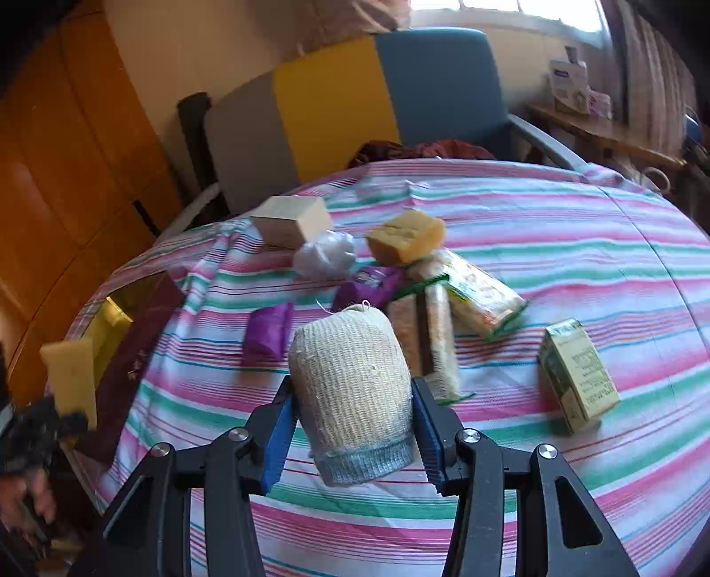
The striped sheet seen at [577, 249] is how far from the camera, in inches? Around 8.5 in
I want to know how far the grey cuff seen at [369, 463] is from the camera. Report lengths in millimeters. Around 91 mm
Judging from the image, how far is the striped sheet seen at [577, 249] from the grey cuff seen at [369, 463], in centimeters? Around 29.5 cm
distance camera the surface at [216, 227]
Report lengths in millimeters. Around 488 mm
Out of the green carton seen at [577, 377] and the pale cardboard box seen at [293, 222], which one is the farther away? The pale cardboard box
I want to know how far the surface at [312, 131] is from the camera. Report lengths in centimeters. Around 77.3 cm
